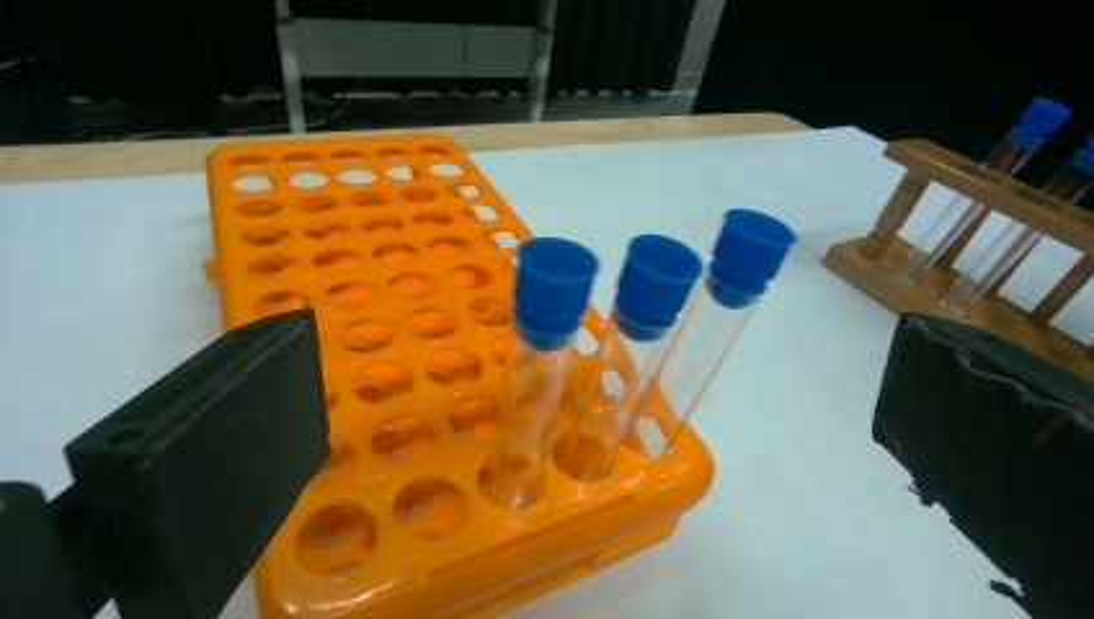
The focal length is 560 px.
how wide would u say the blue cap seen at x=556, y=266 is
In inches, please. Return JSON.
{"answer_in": 0.5}
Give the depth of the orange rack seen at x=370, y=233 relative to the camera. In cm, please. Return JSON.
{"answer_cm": 23.2}
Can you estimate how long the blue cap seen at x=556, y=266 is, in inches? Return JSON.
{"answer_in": 0.9}
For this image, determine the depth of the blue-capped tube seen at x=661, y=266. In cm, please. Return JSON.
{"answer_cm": 11.7}
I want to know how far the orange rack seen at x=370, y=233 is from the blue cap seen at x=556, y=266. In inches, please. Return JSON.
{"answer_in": 5.6}
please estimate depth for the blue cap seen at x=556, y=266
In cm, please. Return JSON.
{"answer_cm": 11.2}
